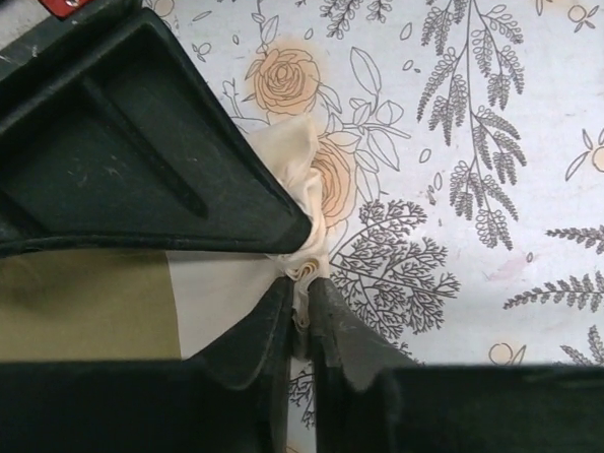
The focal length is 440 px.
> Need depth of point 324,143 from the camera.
16.3 centimetres, roughly.
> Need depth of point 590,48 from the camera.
14.6 centimetres, roughly.
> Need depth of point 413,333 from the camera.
14.8 centimetres, roughly.
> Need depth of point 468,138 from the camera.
15.1 centimetres, roughly.
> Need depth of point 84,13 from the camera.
9.6 centimetres, roughly.
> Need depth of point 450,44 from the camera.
15.7 centimetres, roughly.
